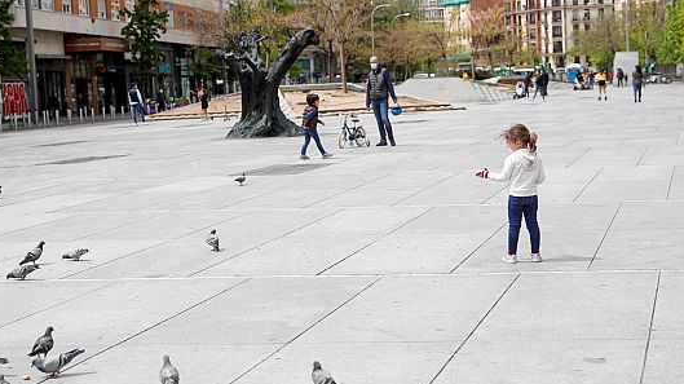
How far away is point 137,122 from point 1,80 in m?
7.19

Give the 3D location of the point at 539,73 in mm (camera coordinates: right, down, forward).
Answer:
(12843, -7723, 79334)

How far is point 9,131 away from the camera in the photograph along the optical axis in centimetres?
4937

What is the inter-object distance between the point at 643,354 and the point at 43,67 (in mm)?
57505

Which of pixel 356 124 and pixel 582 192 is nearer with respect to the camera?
pixel 582 192

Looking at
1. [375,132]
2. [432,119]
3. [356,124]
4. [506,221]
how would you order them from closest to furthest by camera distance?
[506,221], [356,124], [375,132], [432,119]

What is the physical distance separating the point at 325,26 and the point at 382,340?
62.5 metres

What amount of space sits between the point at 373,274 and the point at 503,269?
1064mm

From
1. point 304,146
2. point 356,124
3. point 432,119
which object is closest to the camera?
point 304,146

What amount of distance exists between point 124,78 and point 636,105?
35179 millimetres

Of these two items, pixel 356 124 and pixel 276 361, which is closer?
pixel 276 361

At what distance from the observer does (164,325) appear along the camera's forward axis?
8290 millimetres

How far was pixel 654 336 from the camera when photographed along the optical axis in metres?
7.24

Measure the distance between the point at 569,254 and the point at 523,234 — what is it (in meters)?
1.34

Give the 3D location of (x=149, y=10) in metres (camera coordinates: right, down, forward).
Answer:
(-10.55, -9.91, 67.56)

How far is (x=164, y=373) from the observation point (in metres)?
6.27

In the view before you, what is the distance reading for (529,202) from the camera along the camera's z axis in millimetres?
10350

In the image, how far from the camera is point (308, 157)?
80.6ft

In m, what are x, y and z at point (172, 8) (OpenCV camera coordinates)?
(-10.73, -11.64, 78.14)

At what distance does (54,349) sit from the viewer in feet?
25.2

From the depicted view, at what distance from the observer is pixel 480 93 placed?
225ft

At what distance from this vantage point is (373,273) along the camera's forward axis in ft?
33.0

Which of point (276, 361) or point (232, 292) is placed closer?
point (276, 361)
